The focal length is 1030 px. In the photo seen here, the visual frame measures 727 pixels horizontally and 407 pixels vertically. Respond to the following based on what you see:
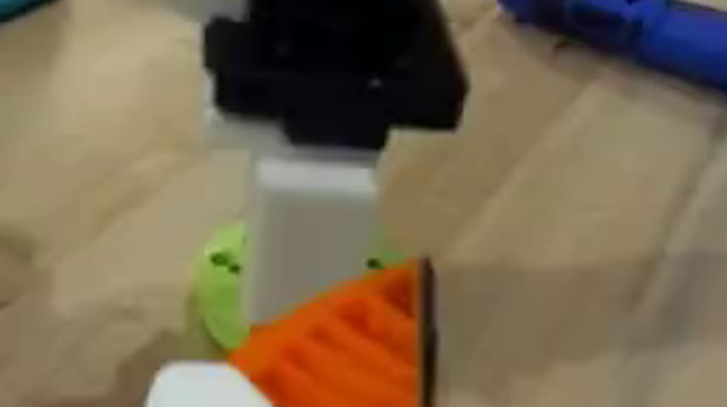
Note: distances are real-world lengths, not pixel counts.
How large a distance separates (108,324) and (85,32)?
268mm

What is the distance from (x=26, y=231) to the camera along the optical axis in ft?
1.556

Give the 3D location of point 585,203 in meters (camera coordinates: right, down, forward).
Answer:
(0.113, 0.000, 0.519)

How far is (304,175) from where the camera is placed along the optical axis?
0.271 metres

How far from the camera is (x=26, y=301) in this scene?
0.436 metres

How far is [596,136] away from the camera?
574mm

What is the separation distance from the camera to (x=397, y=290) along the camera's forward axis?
14.5cm

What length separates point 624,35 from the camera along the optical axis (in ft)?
2.087

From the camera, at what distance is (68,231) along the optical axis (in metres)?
0.476

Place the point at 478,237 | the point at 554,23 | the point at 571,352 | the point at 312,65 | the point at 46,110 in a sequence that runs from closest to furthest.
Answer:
the point at 312,65
the point at 571,352
the point at 478,237
the point at 46,110
the point at 554,23

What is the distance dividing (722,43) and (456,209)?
217mm

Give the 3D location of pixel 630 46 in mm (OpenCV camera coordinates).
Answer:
(167, -98, 639)

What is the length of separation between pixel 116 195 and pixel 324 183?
256mm

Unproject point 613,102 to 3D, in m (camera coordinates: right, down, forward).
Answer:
(0.149, -0.060, 0.606)

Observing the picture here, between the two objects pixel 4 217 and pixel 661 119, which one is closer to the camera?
pixel 4 217

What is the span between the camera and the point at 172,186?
1.674 ft

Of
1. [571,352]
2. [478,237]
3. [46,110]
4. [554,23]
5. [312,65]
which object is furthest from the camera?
[554,23]

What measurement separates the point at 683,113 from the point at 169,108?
0.972ft

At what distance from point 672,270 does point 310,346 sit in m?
0.376

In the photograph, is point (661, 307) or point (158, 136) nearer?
point (661, 307)

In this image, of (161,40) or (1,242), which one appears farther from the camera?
(161,40)

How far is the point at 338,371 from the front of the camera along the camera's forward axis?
5.04 inches

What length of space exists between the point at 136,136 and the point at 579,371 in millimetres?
266
